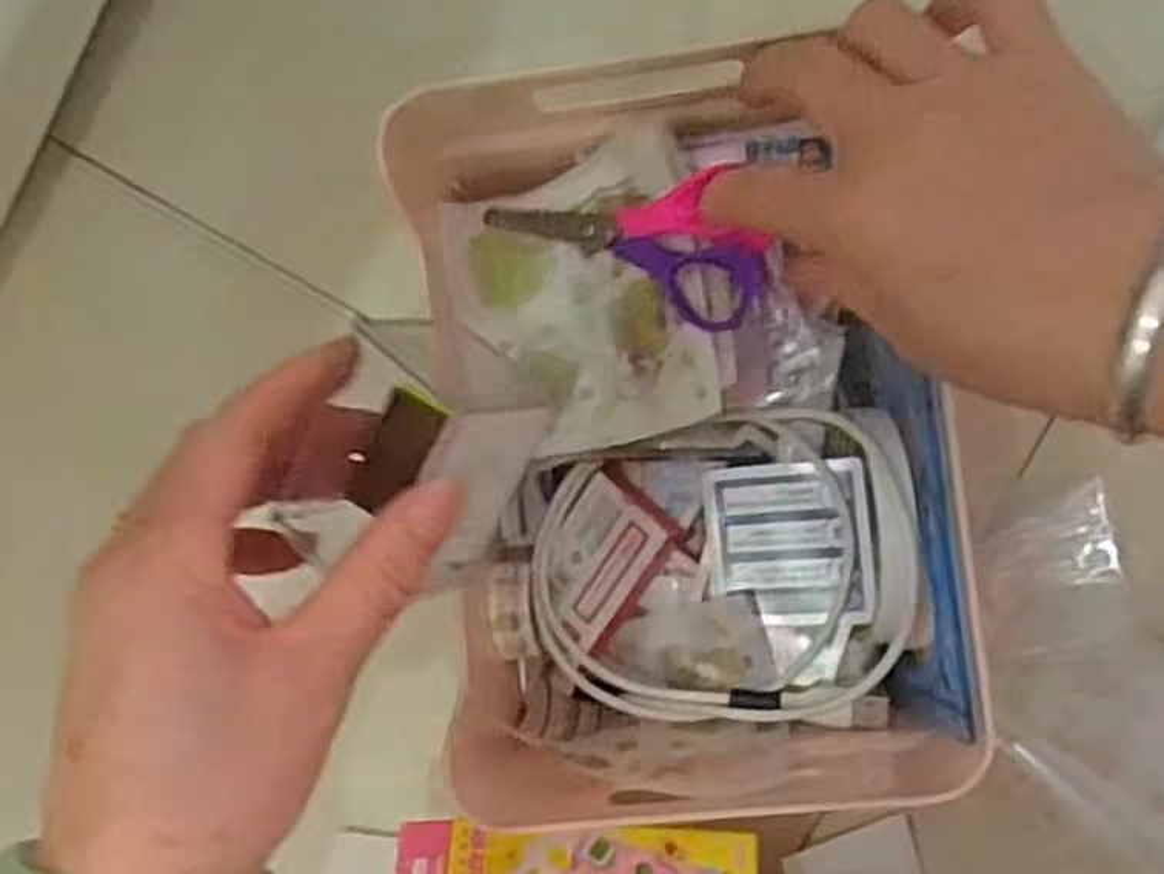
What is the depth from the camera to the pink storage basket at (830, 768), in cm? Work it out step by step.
Edge pixels: (692, 49), (692, 820)
Real span across the line of sight ≈ 26.7 cm
Span in pixels = 820 − 49 = 771 px
Focal length ≈ 1110 px
Depth = focal length × real span ÷ span in pixels = 1110 × 26.7 ÷ 771 = 38.4 cm
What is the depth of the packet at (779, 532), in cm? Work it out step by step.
Edge pixels: (707, 544), (874, 544)
Real span across the line of sight ≈ 6.0 cm
Span in pixels = 874 − 707 = 167 px
Depth = focal length × real span ÷ span in pixels = 1110 × 6.0 ÷ 167 = 39.9 cm
